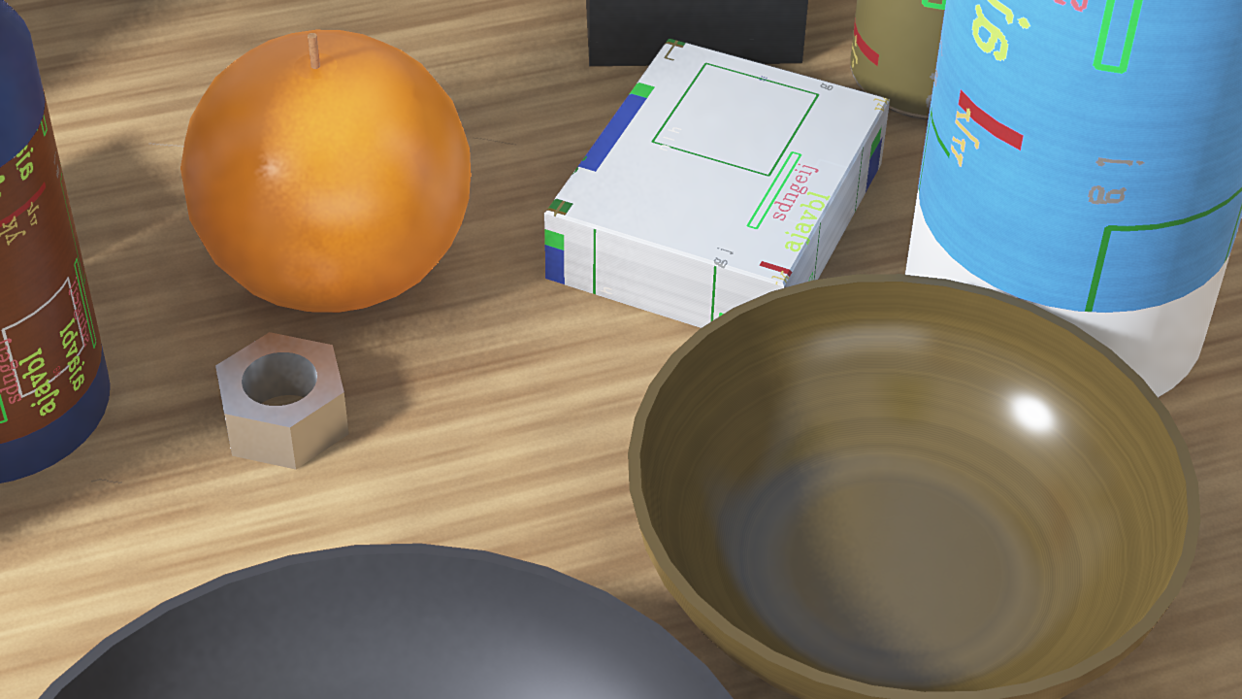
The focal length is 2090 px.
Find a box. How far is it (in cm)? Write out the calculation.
Location: (714, 185)
Edge pixels: (590, 148), (844, 229)
Span in the image = √((844 − 590)² + (229 − 148)²) = 267 px
Actual span ≈ 8.0 cm
Depth = focal length × actual span / span in the image = 2090 × 8.0 / 267 = 62.6 cm
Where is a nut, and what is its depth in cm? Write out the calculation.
Location: (276, 378)
Edge pixels: (224, 411), (343, 389)
Span in the image = √((343 − 224)² + (411 − 389)²) = 121 px
Actual span ≈ 3.2 cm
Depth = focal length × actual span / span in the image = 2090 × 3.2 / 121 = 55.3 cm
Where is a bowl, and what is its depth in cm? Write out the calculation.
Location: (911, 492)
Edge pixels: (629, 486), (1197, 486)
Span in the image = 1197 − 629 = 568 px
Actual span ≈ 13.9 cm
Depth = focal length × actual span / span in the image = 2090 × 13.9 / 568 = 51.1 cm
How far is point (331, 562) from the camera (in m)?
0.488
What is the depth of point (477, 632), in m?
0.494
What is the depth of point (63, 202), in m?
0.529
